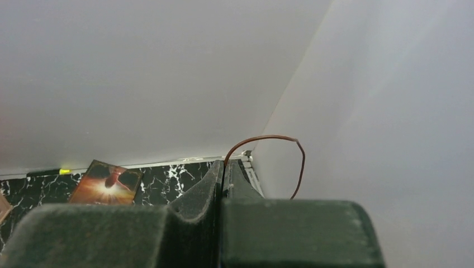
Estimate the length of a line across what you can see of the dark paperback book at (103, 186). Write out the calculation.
Physical size ≈ 14.6 cm
Edges: (80, 180), (135, 195)
Apparent size = √((135 - 80)² + (195 - 180)²) = 57 px
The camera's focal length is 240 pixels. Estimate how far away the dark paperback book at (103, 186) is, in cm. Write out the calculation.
Distance from the camera = focal length · physical size / apparent size = 240 · 14.6 / 57 = 61.5 cm
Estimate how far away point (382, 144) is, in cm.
44.0
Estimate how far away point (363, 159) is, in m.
0.478
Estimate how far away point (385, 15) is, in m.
0.428
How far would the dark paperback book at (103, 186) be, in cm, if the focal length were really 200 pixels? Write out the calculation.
Distance from the camera = focal length · physical size / apparent size = 200 · 14.6 / 57 = 51.2 cm
